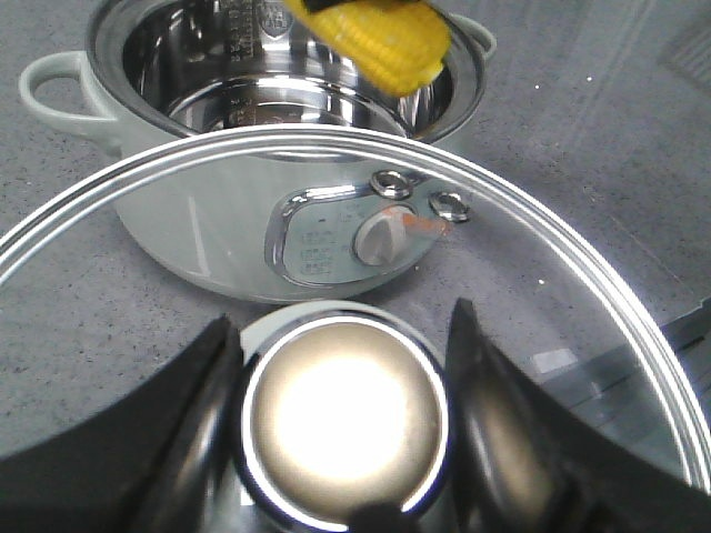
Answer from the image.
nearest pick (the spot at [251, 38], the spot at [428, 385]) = spot at [428, 385]
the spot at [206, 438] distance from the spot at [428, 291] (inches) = 12.2
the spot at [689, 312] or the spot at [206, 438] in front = spot at [206, 438]
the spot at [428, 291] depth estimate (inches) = 15.4
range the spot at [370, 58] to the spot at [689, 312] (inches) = 12.0
